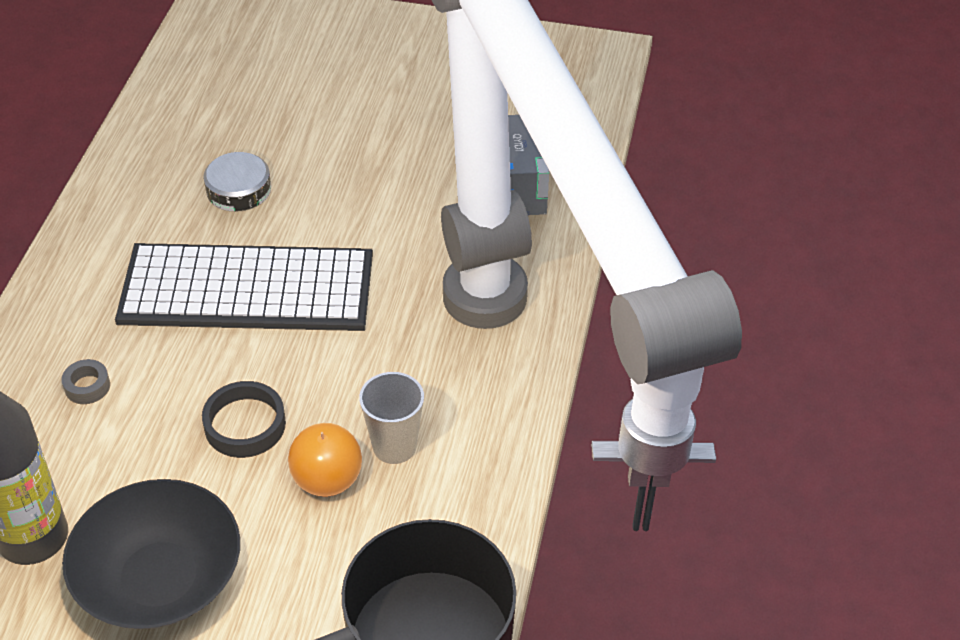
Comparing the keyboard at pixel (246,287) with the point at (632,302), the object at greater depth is the keyboard at pixel (246,287).
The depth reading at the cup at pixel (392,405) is 166 cm.
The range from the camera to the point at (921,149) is 344 cm.
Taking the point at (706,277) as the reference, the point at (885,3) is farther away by 257 cm.
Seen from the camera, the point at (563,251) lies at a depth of 188 cm.
